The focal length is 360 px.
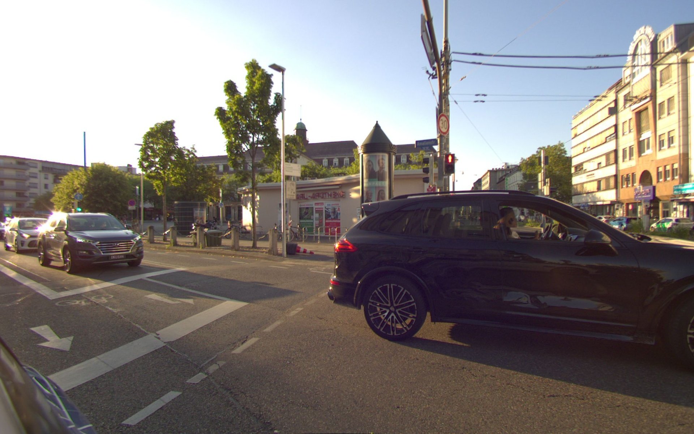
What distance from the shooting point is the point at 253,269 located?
34.9ft

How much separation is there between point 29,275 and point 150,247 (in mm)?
10519

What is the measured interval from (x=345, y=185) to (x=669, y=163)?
3601 centimetres

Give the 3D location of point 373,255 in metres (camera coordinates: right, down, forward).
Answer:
(0.38, 0.45, 4.21)

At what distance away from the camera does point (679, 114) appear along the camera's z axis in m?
35.2

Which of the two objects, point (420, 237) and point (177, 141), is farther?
point (177, 141)

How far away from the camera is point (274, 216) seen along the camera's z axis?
2848cm

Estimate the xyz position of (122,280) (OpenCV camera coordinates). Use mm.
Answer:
(-5193, 1489, 8560)

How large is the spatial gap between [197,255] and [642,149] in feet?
165

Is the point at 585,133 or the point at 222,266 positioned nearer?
the point at 222,266

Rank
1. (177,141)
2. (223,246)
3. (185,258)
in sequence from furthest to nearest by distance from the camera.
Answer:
(177,141)
(223,246)
(185,258)

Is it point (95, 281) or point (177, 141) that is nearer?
point (95, 281)

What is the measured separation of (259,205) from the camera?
29.0m

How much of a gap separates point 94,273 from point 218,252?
20.2 ft

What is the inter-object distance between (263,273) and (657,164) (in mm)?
47174

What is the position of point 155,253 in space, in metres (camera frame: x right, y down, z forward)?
(-8.49, 1.68, 16.48)

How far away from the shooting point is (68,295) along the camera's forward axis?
23.3 feet

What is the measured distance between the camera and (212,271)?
10.1 meters

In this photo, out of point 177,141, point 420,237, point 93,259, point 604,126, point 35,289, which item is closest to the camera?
point 420,237

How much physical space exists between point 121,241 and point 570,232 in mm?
11180

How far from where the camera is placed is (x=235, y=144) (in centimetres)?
1683

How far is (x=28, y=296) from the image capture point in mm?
7104

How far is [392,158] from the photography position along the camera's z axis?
1523 centimetres
